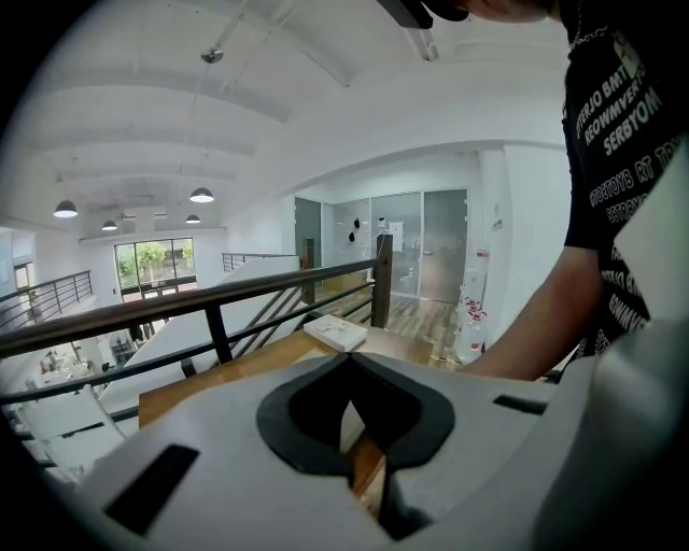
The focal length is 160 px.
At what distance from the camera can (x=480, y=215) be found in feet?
8.63

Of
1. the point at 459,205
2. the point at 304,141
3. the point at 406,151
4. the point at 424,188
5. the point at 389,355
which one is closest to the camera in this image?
the point at 389,355

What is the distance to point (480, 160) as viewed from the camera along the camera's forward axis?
226.2 centimetres

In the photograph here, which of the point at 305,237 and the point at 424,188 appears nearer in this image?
the point at 424,188

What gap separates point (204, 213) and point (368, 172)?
20.342 feet

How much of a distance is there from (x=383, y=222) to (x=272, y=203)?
2933 mm

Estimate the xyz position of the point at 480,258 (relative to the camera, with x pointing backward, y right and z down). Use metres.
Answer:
(-2.070, 2.036, -0.228)

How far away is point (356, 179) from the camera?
13.369 feet

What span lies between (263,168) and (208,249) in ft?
15.15

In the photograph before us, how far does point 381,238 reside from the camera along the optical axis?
185.2cm

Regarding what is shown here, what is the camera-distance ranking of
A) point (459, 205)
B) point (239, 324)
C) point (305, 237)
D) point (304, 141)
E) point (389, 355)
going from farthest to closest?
point (305, 237)
point (459, 205)
point (304, 141)
point (239, 324)
point (389, 355)

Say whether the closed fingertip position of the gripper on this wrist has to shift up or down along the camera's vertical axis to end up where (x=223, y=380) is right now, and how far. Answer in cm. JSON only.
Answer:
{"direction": "down", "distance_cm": 31.8}

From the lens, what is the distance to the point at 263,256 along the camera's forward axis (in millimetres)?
3893

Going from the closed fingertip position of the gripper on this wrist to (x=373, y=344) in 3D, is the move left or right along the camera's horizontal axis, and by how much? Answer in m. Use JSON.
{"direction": "right", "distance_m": 0.111}

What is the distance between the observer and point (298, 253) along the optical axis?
3974mm

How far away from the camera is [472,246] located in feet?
7.42

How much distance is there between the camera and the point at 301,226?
3989mm

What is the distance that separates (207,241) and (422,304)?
309.07 inches

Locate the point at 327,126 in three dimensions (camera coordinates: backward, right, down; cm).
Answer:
(-196.5, -28.2, -223.2)

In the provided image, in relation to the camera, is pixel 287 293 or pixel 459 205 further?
pixel 459 205

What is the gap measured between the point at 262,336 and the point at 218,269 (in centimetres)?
570.7

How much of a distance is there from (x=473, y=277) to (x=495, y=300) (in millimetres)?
777

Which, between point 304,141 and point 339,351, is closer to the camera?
point 339,351

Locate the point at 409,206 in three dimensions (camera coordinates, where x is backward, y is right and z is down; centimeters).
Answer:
(-346.5, 145.0, -156.1)

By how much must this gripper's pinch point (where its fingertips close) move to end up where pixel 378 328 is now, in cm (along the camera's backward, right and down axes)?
(-72.2, 16.1, 23.8)

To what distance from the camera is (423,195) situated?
323.4 centimetres

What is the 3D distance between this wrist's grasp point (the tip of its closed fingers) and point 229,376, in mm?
631
